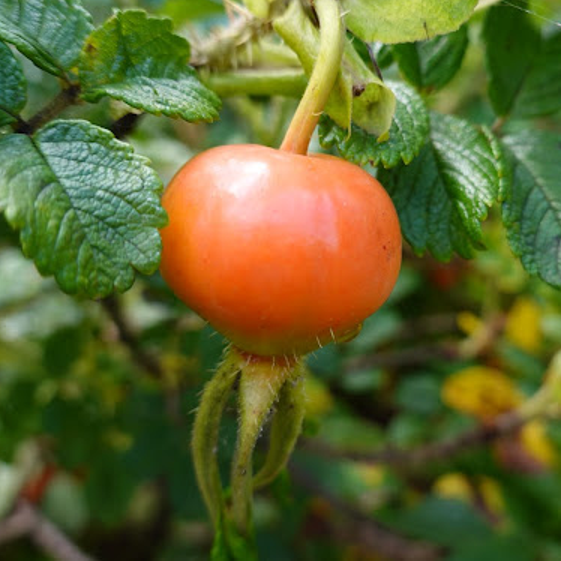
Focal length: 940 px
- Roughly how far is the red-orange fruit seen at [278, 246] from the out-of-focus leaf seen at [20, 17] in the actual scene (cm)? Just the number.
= 4.3
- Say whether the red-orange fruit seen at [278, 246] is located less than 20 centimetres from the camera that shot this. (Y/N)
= Y
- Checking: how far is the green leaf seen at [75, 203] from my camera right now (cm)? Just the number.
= 9.5
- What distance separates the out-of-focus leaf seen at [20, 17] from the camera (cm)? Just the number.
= 10.6
